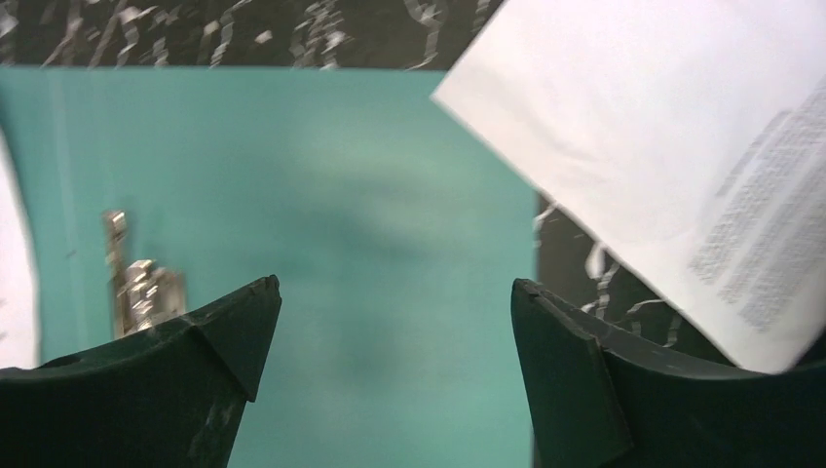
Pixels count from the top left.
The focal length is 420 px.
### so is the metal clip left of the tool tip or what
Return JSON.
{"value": true}

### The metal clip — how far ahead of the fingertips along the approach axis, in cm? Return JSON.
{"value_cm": 4.4}

